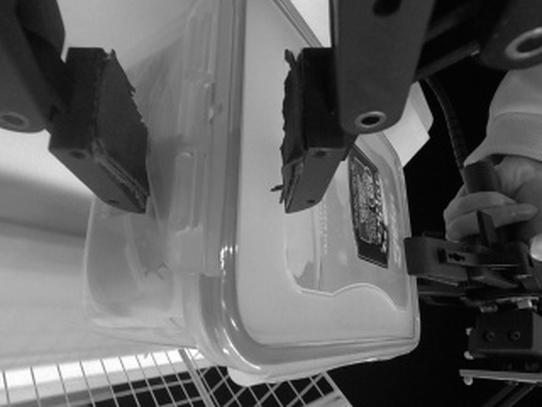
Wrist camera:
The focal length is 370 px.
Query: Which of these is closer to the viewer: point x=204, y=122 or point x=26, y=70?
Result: point x=26, y=70
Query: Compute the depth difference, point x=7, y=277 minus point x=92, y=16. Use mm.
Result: 52 mm
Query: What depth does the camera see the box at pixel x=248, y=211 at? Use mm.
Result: 90 mm
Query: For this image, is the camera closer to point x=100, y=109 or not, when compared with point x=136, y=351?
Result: yes
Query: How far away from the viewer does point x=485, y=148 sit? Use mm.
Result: 337 mm
